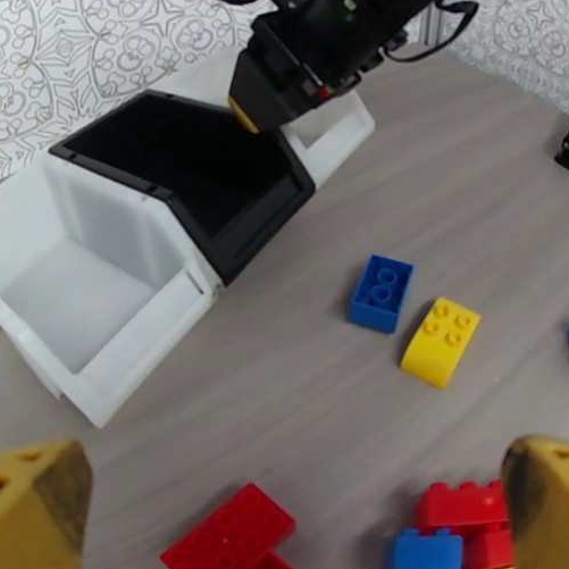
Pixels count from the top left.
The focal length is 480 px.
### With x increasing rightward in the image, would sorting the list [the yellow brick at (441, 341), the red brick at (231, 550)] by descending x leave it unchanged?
Yes.

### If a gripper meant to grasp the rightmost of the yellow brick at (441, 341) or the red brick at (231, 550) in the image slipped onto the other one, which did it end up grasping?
The red brick.

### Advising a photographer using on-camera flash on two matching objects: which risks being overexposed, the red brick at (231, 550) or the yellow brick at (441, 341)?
The red brick.

